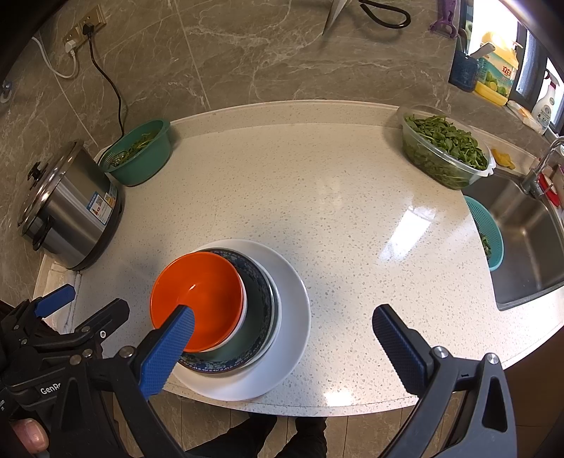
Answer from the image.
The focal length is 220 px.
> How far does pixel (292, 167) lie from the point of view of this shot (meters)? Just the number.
0.407
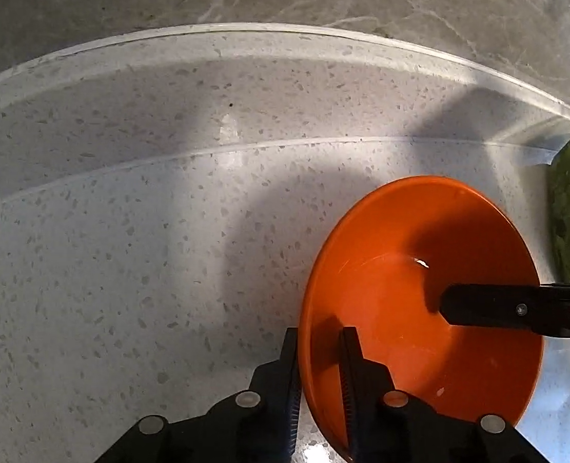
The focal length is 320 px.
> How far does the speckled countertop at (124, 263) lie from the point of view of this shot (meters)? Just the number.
0.133
